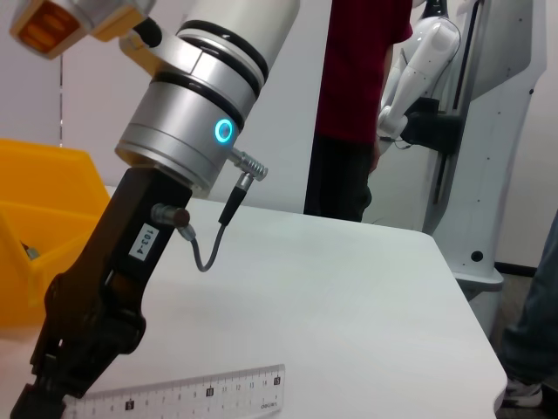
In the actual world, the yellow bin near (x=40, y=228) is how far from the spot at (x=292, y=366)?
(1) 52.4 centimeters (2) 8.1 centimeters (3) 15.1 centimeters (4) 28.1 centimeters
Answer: (4)
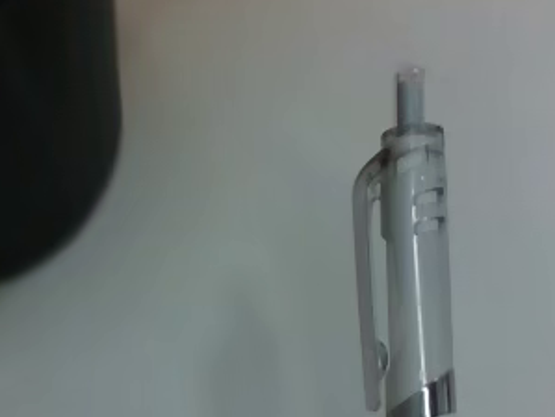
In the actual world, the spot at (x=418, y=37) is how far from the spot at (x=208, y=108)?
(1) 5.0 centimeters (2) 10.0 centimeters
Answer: (1)
